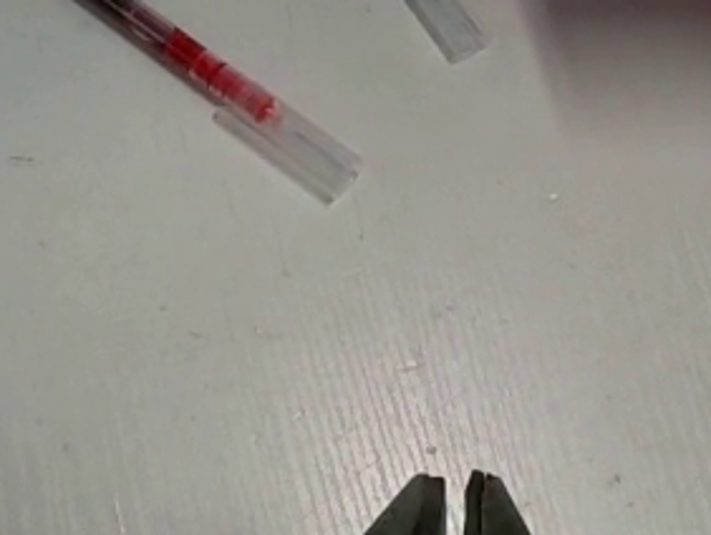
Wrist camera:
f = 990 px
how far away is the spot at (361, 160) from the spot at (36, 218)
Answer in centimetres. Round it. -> 9cm
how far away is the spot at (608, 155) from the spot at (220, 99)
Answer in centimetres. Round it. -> 12cm
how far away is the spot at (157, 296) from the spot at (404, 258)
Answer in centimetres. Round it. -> 7cm
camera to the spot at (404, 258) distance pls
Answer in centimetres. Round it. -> 29cm
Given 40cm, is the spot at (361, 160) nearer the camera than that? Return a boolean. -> true
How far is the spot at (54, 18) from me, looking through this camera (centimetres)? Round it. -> 31cm
